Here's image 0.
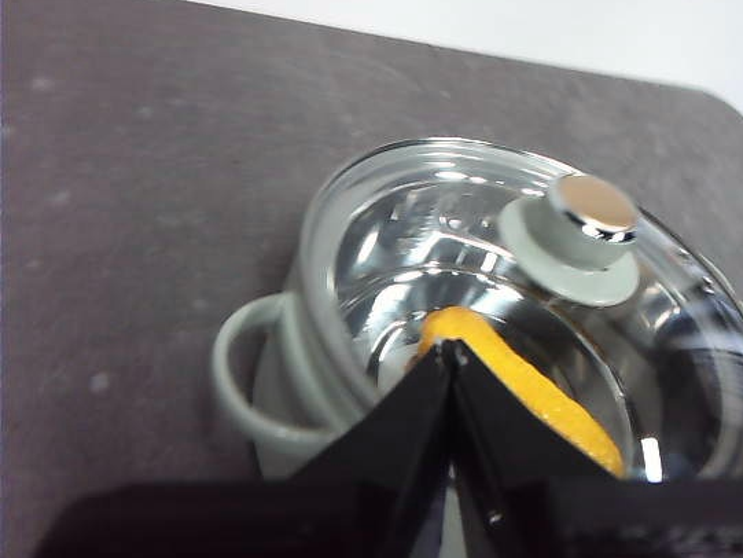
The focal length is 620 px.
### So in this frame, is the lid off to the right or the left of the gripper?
right

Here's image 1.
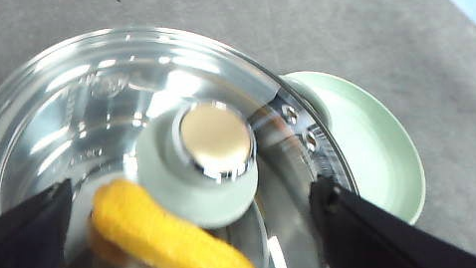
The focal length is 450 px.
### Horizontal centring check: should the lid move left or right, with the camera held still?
right

